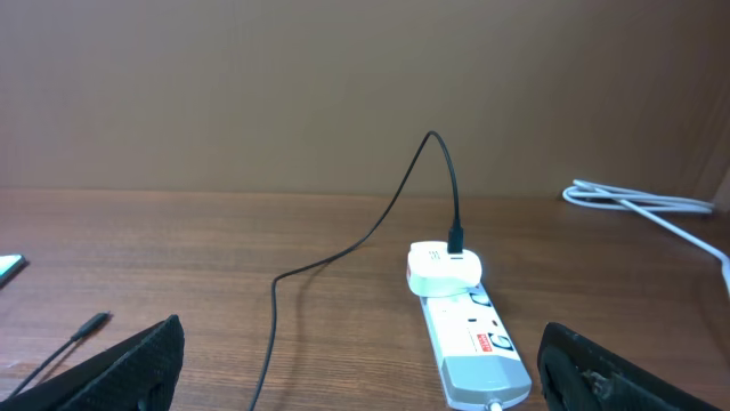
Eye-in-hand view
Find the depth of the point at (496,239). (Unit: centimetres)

roughly 49.8 cm

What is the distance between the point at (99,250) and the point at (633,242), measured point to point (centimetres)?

roughly 70.0 cm

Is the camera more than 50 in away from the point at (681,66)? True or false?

false

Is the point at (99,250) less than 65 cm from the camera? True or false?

true

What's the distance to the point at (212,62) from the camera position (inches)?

roughly 21.9 in

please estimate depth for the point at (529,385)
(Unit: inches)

roughly 10.8 in

